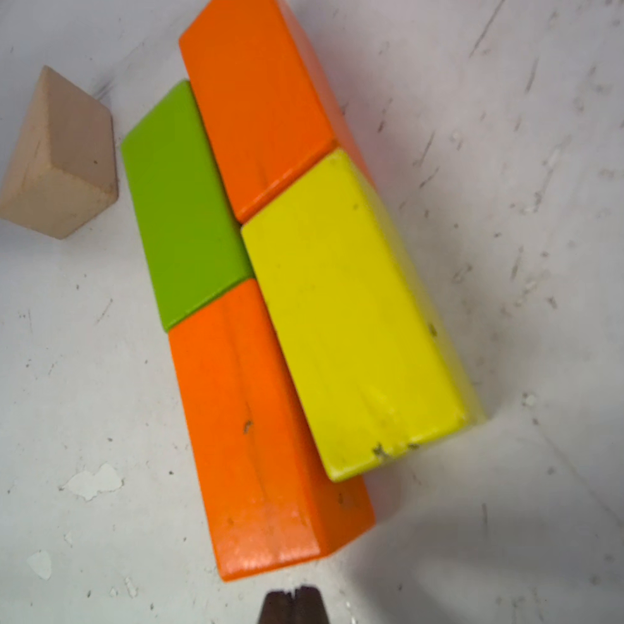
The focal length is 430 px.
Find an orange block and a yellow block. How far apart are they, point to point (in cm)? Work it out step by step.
Orange block: pixel (285, 517), depth: about 8.9 cm
Yellow block: pixel (378, 372), depth: about 8.2 cm
Gap across the image: about 3.4 cm
Depth gap = 8.9 - 8.2 = 0.7 cm
Straight-line distance = sqrt(gap across the image^2 + depth gap^2) = sqrt(3.4^2 + 0.7^2) = 3.5 cm
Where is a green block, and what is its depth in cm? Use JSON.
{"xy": [196, 256], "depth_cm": 10.9}
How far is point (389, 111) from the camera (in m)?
0.118
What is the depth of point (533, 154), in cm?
9.9
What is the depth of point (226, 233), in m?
0.105
